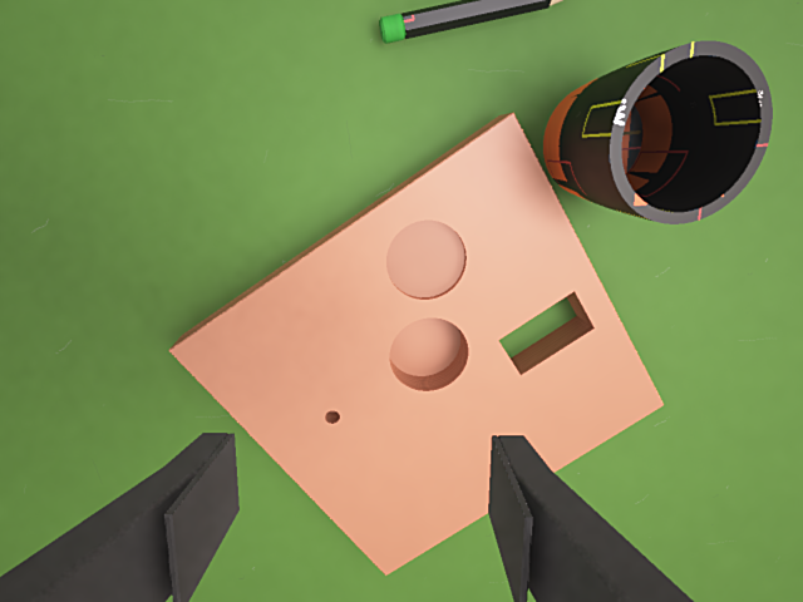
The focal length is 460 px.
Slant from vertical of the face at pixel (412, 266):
90°
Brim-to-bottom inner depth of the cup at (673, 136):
6.3 centimetres
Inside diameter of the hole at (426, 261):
3.8 centimetres
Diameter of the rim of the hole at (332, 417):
0.8 centimetres
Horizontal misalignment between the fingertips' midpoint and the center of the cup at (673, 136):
15.0 centimetres
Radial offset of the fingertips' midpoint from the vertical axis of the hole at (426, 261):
4.9 centimetres
